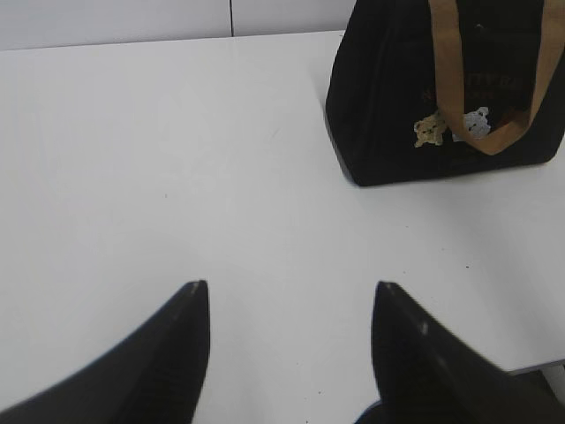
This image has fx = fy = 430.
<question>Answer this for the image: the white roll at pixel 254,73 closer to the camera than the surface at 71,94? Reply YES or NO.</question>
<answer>No white roll in this image</answer>
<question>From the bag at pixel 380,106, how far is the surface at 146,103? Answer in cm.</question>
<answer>~30.7 cm</answer>
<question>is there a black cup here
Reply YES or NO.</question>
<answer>NO</answer>
